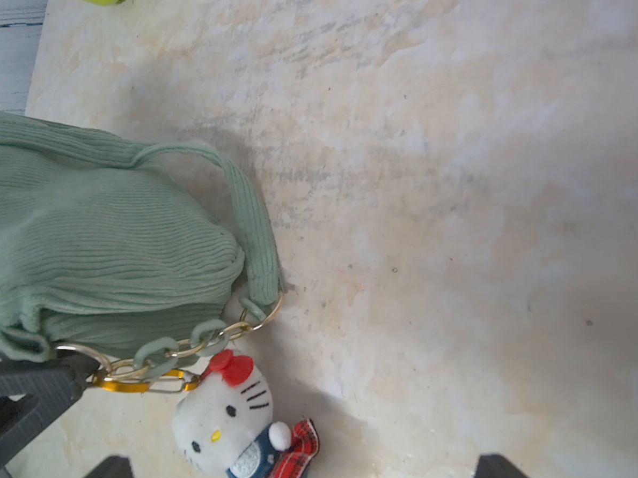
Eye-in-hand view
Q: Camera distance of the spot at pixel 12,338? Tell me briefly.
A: About 14.3 centimetres from the camera.
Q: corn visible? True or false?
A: false
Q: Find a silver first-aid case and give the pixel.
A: I can't find the silver first-aid case in this picture.
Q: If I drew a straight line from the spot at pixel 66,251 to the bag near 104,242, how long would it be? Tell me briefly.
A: roughly 1.6 centimetres
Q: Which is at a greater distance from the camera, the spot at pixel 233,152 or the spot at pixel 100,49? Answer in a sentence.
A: The spot at pixel 100,49 is more distant.
